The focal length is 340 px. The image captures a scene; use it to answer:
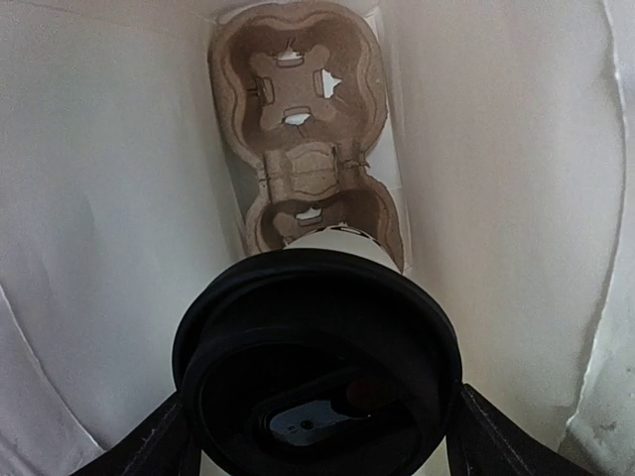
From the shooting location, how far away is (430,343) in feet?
0.255

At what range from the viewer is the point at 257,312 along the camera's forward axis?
0.072m

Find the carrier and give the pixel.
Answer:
(299, 110)

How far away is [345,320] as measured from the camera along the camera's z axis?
0.230ft

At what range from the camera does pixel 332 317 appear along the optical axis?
7.0 cm

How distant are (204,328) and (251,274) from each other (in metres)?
0.020

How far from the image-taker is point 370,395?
76 millimetres

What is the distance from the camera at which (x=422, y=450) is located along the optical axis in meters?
0.074

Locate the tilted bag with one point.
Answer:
(110, 198)

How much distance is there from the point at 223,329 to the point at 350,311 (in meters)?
0.029

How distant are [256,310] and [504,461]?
2.52 inches

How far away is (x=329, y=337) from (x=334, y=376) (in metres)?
0.013

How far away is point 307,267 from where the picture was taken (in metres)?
0.078

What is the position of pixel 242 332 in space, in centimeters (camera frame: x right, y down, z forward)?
(-1.6, 2.0, 6.8)

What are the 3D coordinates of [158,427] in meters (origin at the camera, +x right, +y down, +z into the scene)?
(-0.038, 0.045, 0.065)

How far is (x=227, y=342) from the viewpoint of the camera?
0.225 ft
